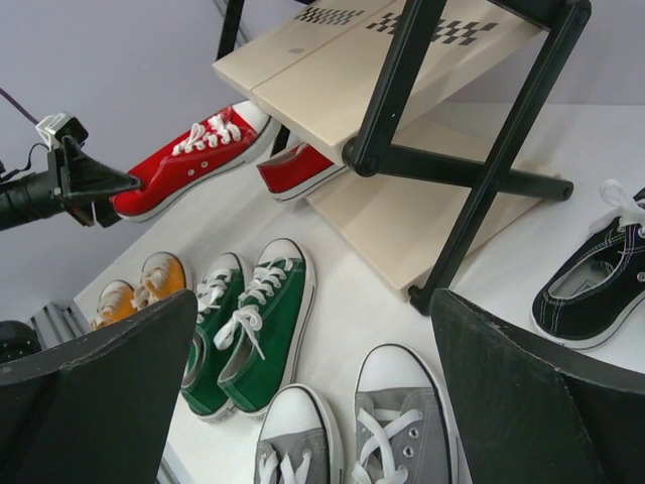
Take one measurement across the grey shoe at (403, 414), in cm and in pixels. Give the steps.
Physical span ≈ 7.7 cm
Opposite edges: (356, 414), (444, 414)
Apparent span = 444 − 356 = 88 px
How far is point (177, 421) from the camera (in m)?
0.489
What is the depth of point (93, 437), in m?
0.081
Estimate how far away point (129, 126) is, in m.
0.846
